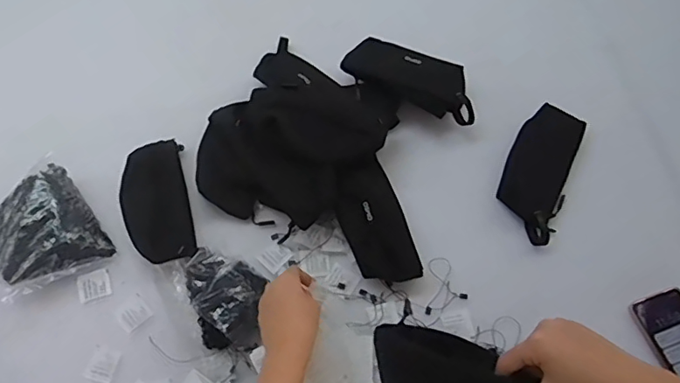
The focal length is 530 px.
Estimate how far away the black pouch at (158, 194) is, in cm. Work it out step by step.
Endpoints: (147, 143), (164, 263)
True size ≈ 17.3 cm
Size in the image = √((164 - 147)² + (263 - 143)²) = 121 px
Distance = focal length × true size / size in the image = 530 × 17.3 / 121 = 75.8 cm
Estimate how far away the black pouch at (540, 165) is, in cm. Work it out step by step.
Endpoints: (568, 113), (529, 241)
True size ≈ 20.1 cm
Size in the image = √((568 - 529)² + (241 - 113)²) = 134 px
Distance = focal length × true size / size in the image = 530 × 20.1 / 134 = 79.5 cm
